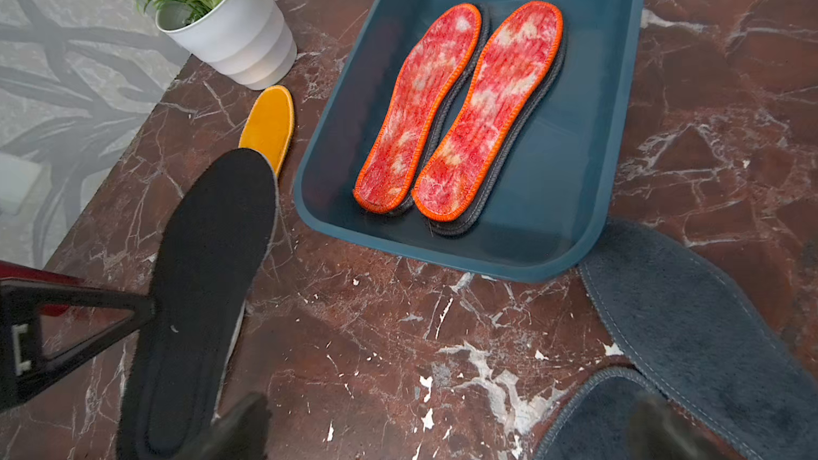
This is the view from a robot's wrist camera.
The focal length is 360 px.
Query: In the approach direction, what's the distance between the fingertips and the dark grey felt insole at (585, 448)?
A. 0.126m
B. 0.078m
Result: B
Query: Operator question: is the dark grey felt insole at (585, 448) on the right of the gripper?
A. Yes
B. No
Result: A
